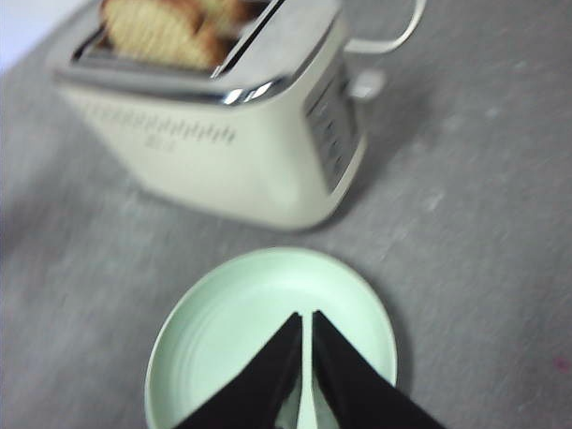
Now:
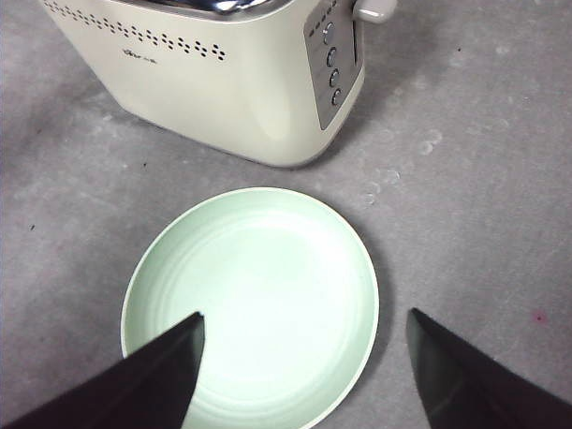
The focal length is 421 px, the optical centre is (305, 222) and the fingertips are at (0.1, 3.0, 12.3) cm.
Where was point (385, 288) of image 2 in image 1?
[403, 341]
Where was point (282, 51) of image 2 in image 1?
[283, 131]
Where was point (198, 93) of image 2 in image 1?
[213, 171]
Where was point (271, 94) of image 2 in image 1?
[277, 167]
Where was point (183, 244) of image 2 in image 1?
[204, 307]
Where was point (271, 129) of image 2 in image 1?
[281, 197]
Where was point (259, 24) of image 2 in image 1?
[261, 112]
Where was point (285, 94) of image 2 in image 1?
[290, 166]
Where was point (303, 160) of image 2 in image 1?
[314, 222]
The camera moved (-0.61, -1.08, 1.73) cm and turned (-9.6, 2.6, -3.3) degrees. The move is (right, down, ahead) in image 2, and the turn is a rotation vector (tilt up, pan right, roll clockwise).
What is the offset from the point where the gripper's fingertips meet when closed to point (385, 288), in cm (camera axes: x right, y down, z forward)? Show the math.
Same point in image 1: (403, 341)
Lens distortion: small
Corrected for the turn = (403, 341) rotated by (9.6, -2.6, 3.3) degrees = (375, 272)
Parallax in y = 272 - 288 = -16 px
Pixels from centre = 272 - 222 = 50 px
Depth = (focal length * move down - pixels from centre * move ahead) / parallax = (421 * (-1.08) - 50 * 1.73) / (-16) = (-454.68 - 86.5) / (-16) = -541.18 / (-16) = 33.8 cm
Right of the camera = (x - centre x) * depth / focal length = (385 - 305) * 33.8 / 421 = 6.4 cm
Down from the camera = (y - centre y) * depth / focal length = (288 - 222) * 33.8 / 421 = 5.3 cm
From the fingertips = (right, down, depth) - fingertips = (6.4, 5.3, 33.8) - (0.1, 3.0, 12.3) = (6.3, 2.3, 21.5) cm
Would closing now pinch that exact spot? no
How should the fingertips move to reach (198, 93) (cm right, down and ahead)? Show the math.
Same point in image 1: (213, 171)
Lens distortion: small
Corrected for the turn = (213, 171) rotated by (9.6, -2.6, 3.3) degrees = (194, 90)
Parallax in x = 194 - 198 = -4 px, too small to triangulate
Depth: about 32.7 cm
Right of the camera = (x - centre x) * depth / focal length = (198 - 305) * 32.7 / 421 = -8.3 cm
Down from the camera = (y - centre y) * depth / focal length = (93 - 222) * 32.7 / 421 = -10.0 cm
From the fingertips = (right, down, depth) - fingertips = (-8.3, -10.0, 32.7) - (0.1, 3.0, 12.3) = (-8.4, -13.0, 20.4) cm
Would closing now pinch that exact spot? no
